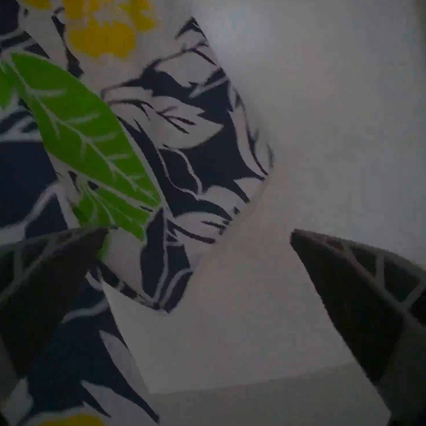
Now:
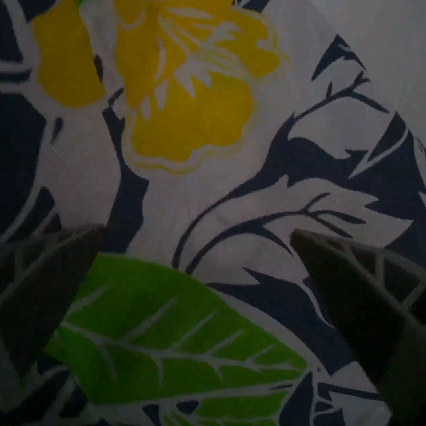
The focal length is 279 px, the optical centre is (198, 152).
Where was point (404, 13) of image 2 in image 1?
[221, 29]
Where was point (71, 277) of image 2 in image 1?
on the gripper
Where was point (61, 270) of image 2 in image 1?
on the gripper
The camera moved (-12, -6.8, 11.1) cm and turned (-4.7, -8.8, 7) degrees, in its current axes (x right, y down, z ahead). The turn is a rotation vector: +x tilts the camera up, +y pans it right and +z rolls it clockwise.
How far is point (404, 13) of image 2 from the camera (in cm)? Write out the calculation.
Same point in image 1: (221, 29)
Lens distortion: too large to triangulate
Estimated depth: about 21.6 cm
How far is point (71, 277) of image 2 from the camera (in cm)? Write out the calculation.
Same point in image 1: it moves with the camera, so can't triangulate
Estimated depth: about 9.0 cm
